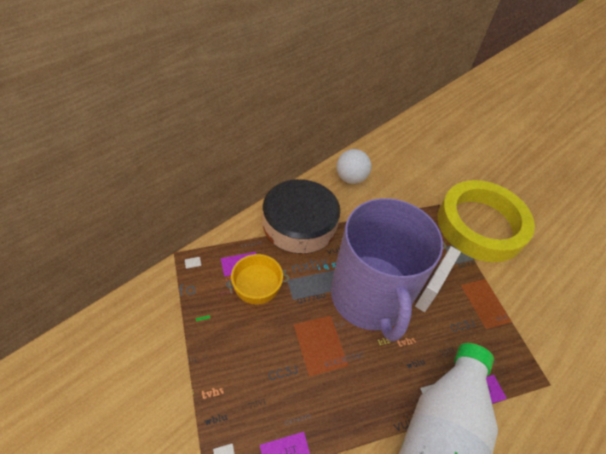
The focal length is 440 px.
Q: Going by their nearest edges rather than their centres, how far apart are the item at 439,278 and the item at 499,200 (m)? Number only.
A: 0.036
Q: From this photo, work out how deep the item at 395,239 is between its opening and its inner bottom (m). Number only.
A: 0.093
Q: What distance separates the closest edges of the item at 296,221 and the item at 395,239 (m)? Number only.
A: 0.029
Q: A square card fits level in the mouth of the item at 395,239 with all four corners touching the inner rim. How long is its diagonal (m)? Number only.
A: 0.081
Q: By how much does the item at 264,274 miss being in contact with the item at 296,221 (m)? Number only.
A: 0.023
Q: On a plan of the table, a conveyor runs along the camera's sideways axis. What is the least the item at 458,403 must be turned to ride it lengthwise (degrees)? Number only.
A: 61
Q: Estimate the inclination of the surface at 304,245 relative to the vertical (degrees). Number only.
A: 0
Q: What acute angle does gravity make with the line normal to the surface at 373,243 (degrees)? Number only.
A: 89
